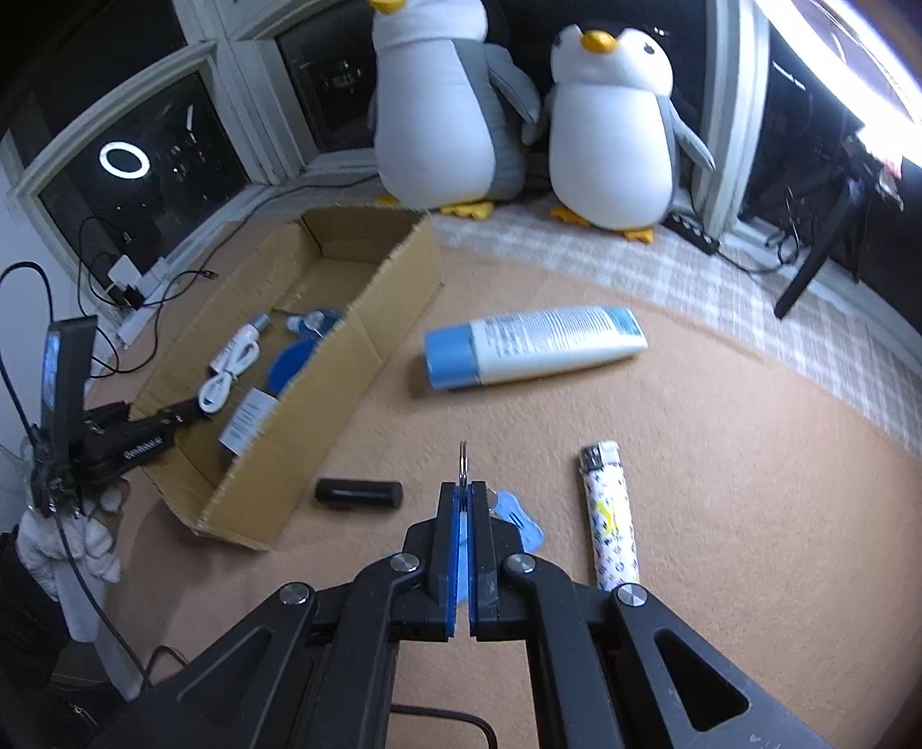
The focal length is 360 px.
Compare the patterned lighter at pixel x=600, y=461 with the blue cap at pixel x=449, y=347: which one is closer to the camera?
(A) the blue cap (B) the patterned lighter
B

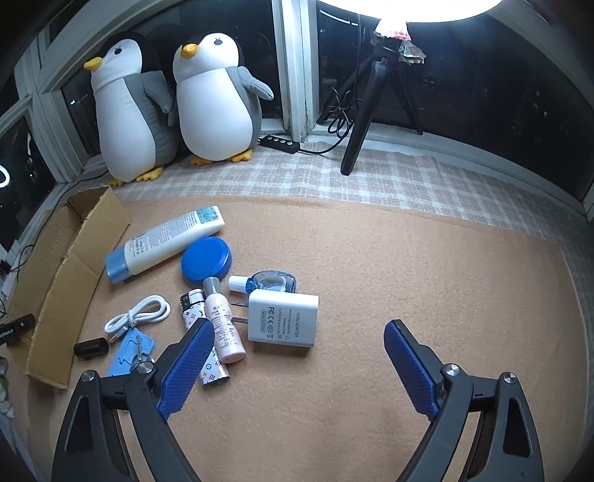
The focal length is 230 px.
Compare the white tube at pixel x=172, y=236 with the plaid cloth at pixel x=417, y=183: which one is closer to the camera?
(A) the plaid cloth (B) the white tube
B

